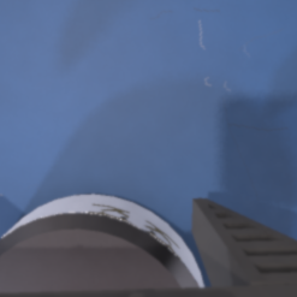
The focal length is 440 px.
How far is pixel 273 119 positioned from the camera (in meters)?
0.167

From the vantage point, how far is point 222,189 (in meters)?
0.171

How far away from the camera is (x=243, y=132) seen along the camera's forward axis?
168mm

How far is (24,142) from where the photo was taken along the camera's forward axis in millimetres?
171

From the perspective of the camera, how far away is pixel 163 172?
17.1cm
